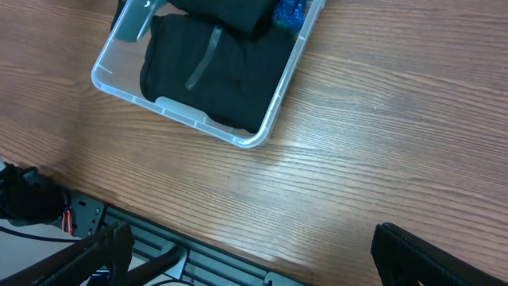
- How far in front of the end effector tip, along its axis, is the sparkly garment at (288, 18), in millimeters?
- 361 millimeters from the fingertips.
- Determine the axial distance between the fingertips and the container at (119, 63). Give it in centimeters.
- About 34.0 centimeters.
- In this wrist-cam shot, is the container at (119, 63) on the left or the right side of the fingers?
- Should be left.
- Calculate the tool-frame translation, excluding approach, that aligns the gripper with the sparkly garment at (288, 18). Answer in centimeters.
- You'd move 5.3 centimeters right and 8.0 centimeters up.
